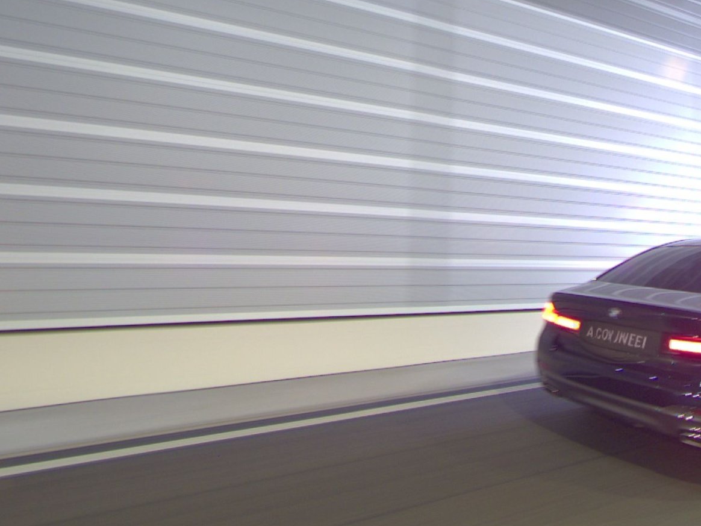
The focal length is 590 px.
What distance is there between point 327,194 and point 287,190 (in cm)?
42

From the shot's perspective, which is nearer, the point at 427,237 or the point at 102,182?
the point at 102,182

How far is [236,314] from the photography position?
5546mm

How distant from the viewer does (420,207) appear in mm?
6410

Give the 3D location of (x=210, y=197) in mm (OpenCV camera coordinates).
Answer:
(-1248, -564, 5326)

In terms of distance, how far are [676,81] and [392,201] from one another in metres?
5.24

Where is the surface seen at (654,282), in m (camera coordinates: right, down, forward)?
(1.91, 0.12, 3.67)

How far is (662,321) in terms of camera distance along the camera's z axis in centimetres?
298

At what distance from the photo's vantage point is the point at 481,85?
6.74 meters

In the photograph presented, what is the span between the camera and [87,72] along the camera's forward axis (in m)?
4.79

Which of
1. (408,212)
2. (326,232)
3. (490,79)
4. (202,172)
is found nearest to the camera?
(202,172)

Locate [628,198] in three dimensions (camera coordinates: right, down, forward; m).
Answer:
(3.84, -0.85, 8.02)

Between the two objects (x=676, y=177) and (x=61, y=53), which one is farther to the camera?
(x=676, y=177)

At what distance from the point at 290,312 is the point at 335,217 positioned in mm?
1000

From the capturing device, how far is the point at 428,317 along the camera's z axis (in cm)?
653

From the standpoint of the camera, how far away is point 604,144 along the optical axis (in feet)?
25.4

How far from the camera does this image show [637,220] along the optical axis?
8.13 meters

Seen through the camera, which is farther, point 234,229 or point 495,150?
point 495,150

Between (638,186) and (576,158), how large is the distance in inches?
51.0

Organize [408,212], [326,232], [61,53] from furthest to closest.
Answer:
[408,212] > [326,232] > [61,53]

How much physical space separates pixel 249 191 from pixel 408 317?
7.12 feet

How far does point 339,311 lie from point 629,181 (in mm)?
4682

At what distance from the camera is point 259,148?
553 cm
